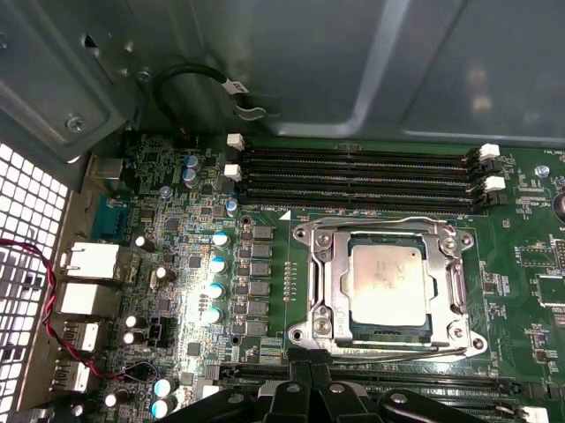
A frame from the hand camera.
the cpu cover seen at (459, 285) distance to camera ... 0.185 m.
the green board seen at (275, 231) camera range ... 0.202 m.
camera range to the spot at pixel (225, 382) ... 0.166 m.
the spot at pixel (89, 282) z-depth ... 0.169 m.
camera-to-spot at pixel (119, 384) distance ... 0.176 m.
